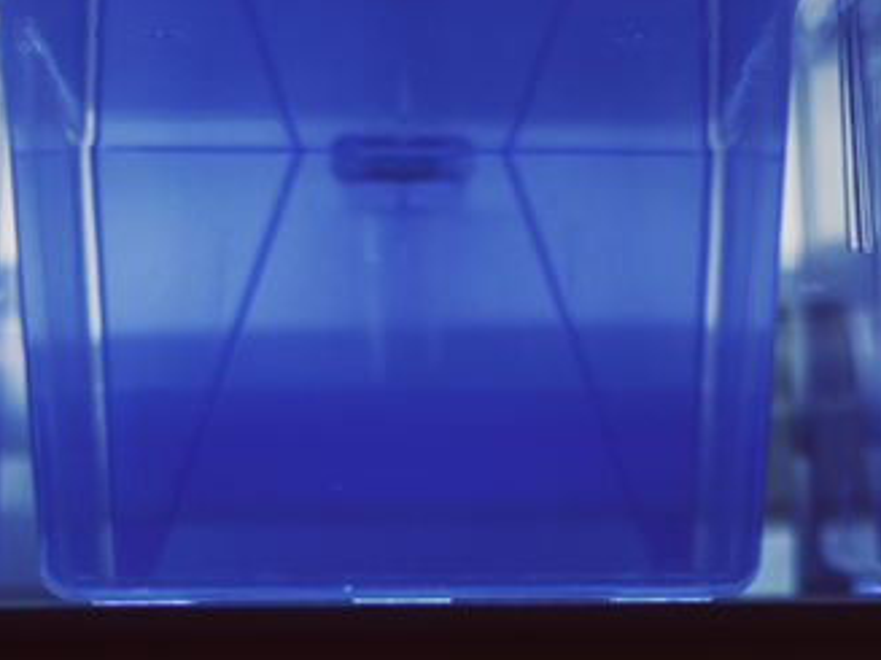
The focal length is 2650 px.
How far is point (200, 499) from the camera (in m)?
0.780
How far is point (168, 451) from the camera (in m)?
0.779
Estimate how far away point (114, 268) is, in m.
0.777
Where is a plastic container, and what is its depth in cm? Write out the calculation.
Pixel: (394, 214)
Edge pixels: (22, 214), (774, 222)
Apparent size = √((774 - 22)² + (222 - 214)²) = 752 px
Real size ≈ 22.0 cm
Distance from the camera = focal length × real size / apparent size = 2650 × 22.0 / 752 = 77.5 cm
